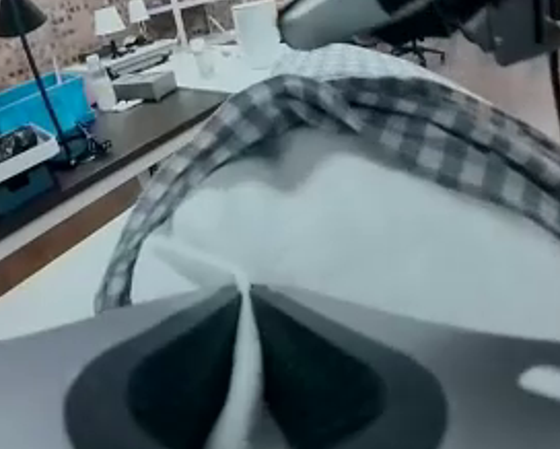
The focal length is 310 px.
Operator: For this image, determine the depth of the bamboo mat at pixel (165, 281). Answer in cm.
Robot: No bamboo mat in view.
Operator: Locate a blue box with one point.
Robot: (31, 112)
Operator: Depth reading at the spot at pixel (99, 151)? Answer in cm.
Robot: 64
